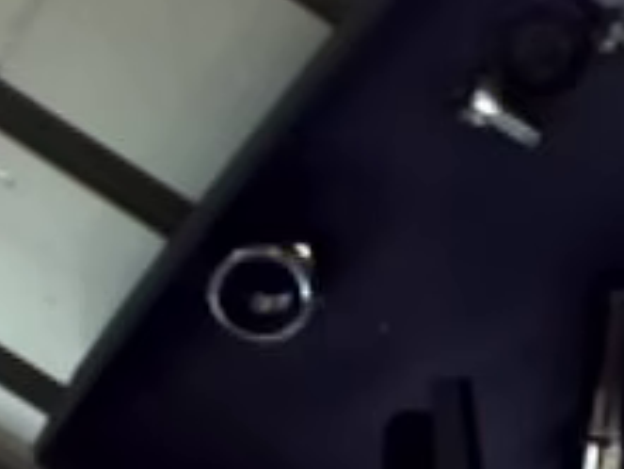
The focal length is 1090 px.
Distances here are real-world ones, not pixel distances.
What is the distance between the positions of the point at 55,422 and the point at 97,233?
37mm

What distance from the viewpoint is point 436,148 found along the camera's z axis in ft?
0.58

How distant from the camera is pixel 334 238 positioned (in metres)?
0.18

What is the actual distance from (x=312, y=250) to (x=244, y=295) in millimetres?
14

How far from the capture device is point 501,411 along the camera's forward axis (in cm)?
19.5

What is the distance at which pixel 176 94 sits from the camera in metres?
0.18

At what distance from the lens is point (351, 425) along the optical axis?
0.654 feet

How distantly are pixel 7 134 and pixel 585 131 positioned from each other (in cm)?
10.2

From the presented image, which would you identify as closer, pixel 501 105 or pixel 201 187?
pixel 501 105

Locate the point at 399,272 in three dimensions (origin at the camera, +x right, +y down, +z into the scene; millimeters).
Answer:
(15, 7, 186)

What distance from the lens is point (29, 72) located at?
0.19 meters

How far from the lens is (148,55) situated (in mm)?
182

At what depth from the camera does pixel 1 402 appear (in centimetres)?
21.7

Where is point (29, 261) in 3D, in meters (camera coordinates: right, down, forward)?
(-0.054, 0.005, 0.202)

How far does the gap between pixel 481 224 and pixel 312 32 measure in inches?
1.68

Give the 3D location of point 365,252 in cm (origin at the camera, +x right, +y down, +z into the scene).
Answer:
(0.9, 0.3, 18.4)

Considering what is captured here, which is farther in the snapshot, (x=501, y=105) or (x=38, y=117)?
(x=38, y=117)

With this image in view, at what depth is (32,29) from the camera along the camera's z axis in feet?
0.60

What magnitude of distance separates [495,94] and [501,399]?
0.194ft
